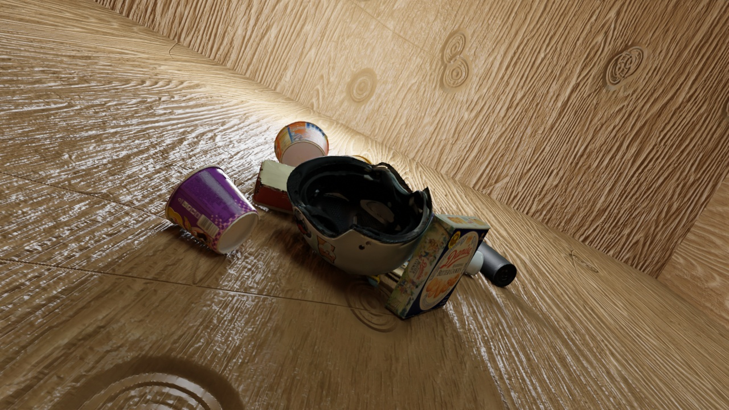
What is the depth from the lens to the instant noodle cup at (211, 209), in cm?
77.9
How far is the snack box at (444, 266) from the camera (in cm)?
91.9
